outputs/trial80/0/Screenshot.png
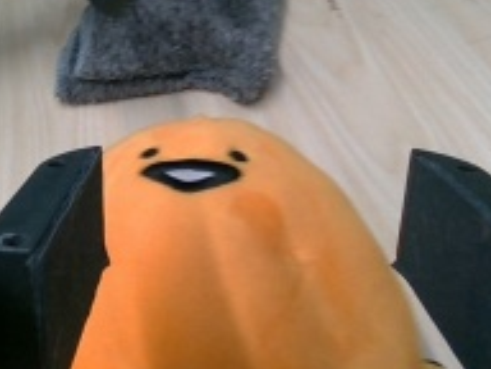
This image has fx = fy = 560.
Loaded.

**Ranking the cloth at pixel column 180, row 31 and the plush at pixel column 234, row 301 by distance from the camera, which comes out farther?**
the cloth

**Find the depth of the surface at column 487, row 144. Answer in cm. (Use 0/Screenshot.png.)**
around 28.5 cm

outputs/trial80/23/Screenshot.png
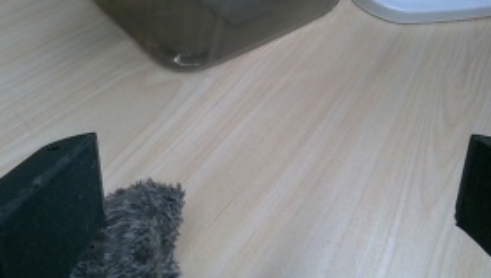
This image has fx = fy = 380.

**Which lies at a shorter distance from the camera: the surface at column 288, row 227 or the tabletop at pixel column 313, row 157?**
the surface at column 288, row 227

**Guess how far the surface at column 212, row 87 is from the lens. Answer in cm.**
around 24.7 cm

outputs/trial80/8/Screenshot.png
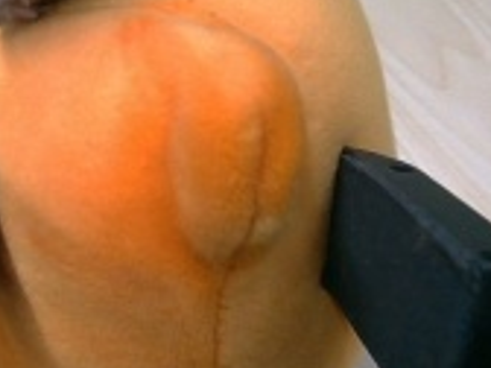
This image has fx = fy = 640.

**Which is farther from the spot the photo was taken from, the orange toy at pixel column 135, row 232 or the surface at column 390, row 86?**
the surface at column 390, row 86

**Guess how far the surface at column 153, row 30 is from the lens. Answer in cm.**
around 9.6 cm

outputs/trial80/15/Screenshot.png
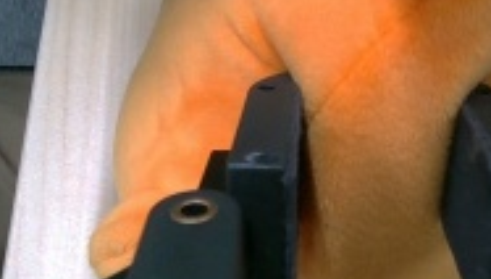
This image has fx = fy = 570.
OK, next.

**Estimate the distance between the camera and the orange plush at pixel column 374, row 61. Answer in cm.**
around 8.3 cm

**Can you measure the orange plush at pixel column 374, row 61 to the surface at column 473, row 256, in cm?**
around 3.1 cm

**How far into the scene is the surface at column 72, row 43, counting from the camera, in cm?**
around 23.1 cm

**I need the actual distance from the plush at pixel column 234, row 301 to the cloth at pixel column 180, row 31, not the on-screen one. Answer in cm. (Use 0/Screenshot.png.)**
around 23.0 cm

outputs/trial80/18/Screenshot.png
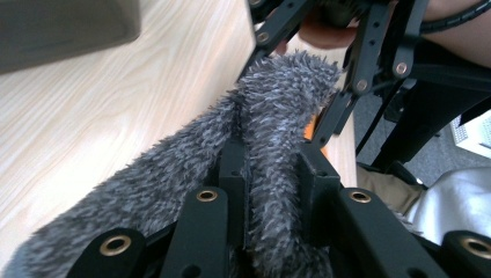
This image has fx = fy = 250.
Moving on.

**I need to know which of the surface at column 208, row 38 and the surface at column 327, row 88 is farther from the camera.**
the surface at column 208, row 38

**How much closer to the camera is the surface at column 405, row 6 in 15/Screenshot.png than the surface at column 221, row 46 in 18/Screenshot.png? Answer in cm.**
24.0 cm

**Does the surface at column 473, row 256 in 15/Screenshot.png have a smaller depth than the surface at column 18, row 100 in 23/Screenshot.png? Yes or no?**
yes

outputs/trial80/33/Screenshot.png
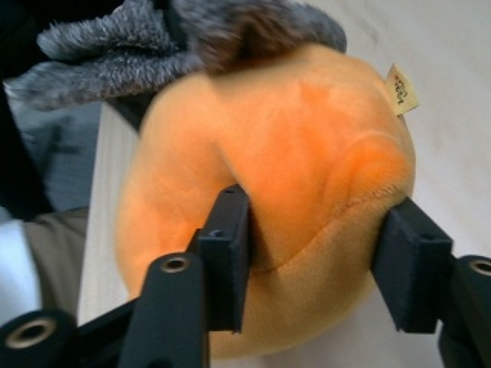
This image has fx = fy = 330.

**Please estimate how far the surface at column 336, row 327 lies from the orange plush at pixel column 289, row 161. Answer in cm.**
around 10.8 cm

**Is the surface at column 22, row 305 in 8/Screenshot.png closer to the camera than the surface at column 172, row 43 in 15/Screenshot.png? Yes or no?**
yes

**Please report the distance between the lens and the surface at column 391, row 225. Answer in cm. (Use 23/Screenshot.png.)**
around 20.9 cm

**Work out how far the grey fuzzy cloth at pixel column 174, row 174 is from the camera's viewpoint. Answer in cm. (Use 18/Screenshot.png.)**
around 9.1 cm

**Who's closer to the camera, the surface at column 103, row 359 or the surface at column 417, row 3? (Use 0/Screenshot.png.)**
the surface at column 103, row 359

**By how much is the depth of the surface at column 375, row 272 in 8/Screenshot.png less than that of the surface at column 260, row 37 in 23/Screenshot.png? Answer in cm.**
18.6 cm

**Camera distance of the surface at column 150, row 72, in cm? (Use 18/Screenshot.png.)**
around 27.6 cm

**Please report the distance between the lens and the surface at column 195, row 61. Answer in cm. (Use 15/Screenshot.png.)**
around 10.6 cm

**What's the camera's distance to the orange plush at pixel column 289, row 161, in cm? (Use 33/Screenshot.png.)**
around 8.7 cm

